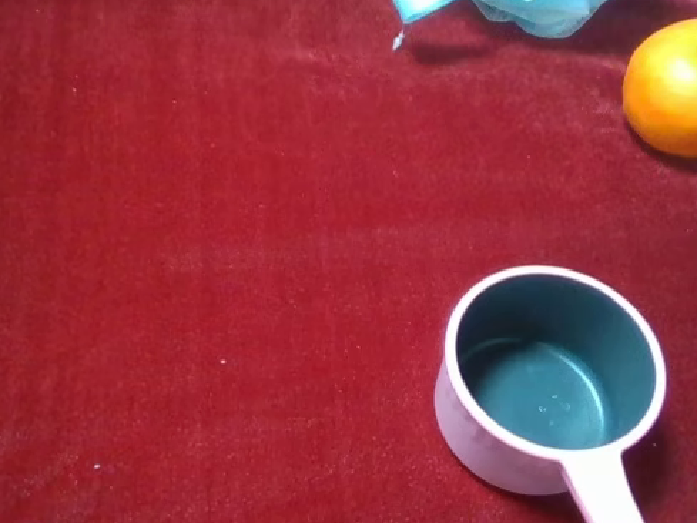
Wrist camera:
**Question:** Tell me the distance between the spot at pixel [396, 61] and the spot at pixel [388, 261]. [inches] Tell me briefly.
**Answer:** Around 5.6 in.

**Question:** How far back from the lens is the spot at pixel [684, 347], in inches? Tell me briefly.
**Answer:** About 16.8 in.

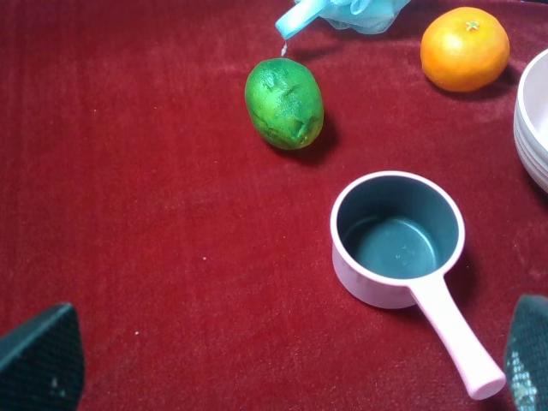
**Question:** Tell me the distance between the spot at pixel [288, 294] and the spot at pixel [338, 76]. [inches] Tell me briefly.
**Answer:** Around 8.9 in.

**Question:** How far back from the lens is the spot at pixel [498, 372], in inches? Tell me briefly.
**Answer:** About 11.1 in.

